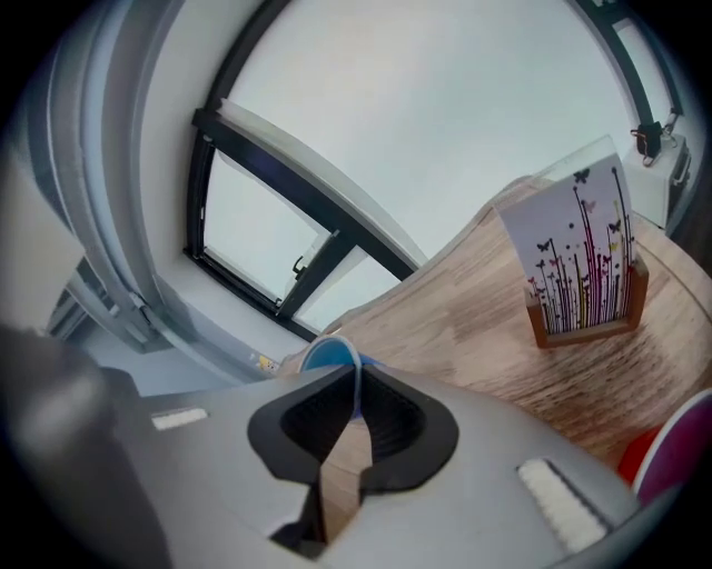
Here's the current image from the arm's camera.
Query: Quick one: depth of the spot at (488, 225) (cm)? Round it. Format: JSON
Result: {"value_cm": 26}
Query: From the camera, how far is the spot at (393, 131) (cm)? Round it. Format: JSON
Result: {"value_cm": 45}
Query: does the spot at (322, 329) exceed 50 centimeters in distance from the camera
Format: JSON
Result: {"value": true}
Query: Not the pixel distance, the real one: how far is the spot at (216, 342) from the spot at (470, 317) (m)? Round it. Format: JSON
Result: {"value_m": 1.77}
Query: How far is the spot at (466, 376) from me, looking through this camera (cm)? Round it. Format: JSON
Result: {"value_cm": 16}
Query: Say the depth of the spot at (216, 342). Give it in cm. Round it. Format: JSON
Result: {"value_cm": 116}
